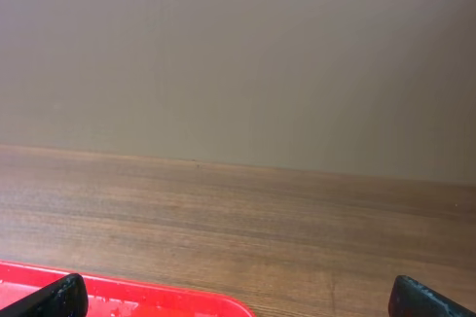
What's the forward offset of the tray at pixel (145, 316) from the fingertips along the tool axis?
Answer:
I'd say 14.2 cm.
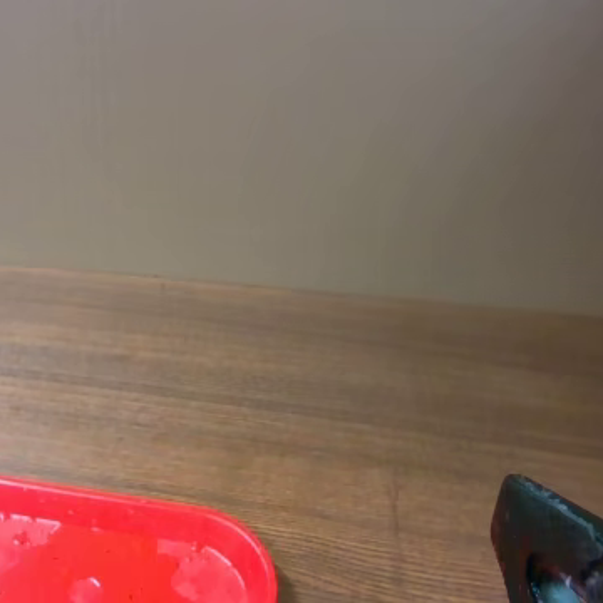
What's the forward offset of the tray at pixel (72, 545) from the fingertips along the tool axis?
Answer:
I'd say 14.2 cm.
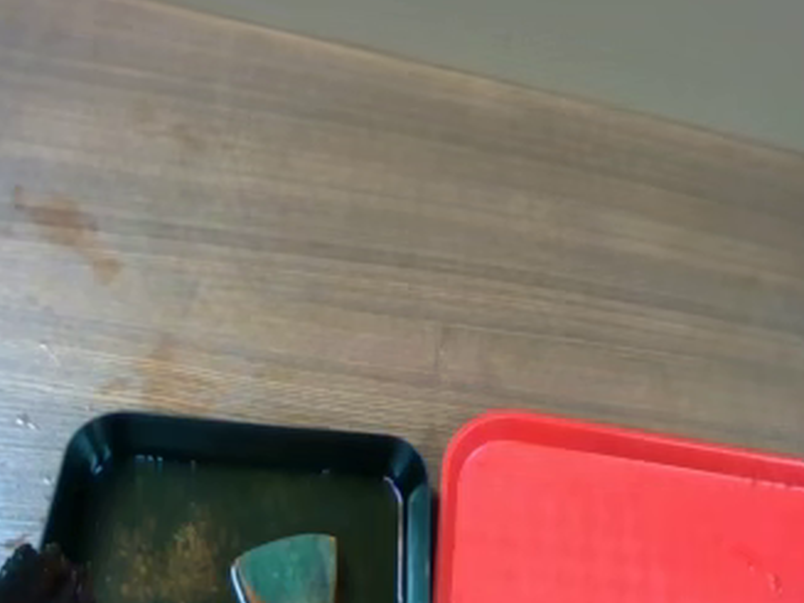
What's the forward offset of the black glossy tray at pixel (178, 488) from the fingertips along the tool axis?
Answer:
I'd say 27.8 cm.
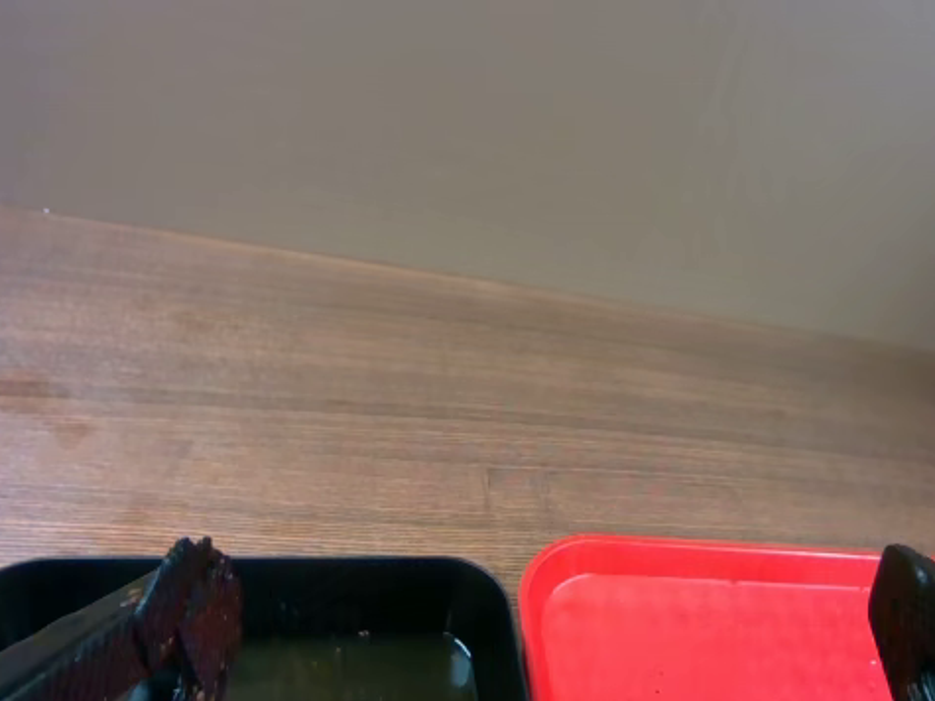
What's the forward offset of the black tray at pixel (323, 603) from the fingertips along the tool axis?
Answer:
I'd say 11.5 cm.
